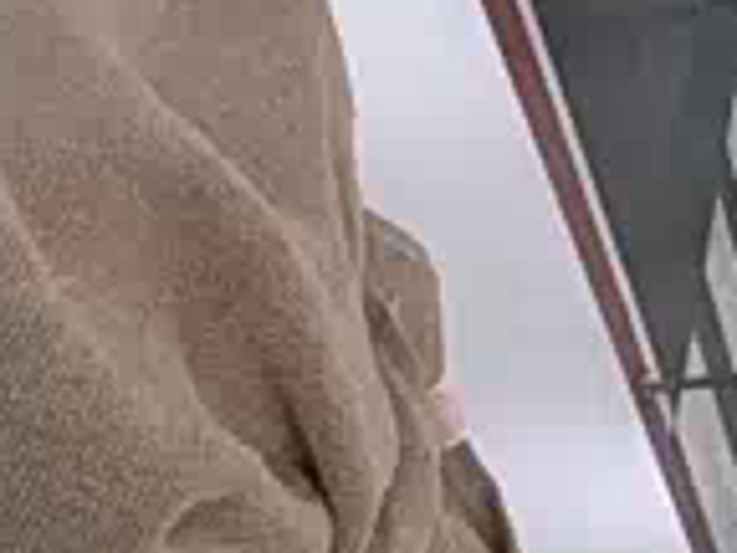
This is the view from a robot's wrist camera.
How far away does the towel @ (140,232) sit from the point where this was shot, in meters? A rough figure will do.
about 0.28m
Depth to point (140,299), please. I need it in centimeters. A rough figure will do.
about 28cm
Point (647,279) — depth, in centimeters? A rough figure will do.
about 391cm
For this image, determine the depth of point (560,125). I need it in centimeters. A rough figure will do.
about 337cm
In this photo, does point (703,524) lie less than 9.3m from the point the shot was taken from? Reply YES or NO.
YES
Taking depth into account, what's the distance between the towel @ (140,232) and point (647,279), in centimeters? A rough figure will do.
about 376cm
